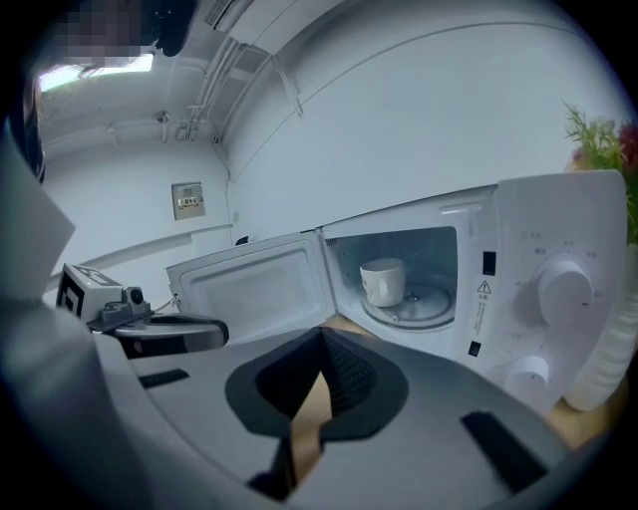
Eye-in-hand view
Prompt: closer one? point (213, 332) / point (306, 127)
1) point (306, 127)
2) point (213, 332)
Response: 2

Prompt: How far is point (296, 317) to point (362, 133)?
1) 108.4 cm
2) 61.4 cm
3) 34.8 cm
4) 191.4 cm
Response: 1

Prompt: Give me the range from the camera to point (242, 294).
1) 126.7 cm
2) 62.1 cm
3) 30.4 cm
Response: 3

Prompt: Camera distance of point (294, 322)?
1) 19.0 cm
2) 66.6 cm
3) 35.6 cm
4) 124.7 cm
Response: 3

Prompt: Depth estimate for point (296, 317), please.
1) 36.1 cm
2) 79.0 cm
3) 7.5 cm
4) 16.5 cm
Response: 1

Prompt: What's the depth of point (292, 295) in this frame?
1) 167.9 cm
2) 363.4 cm
3) 35.8 cm
4) 77.5 cm
Response: 3

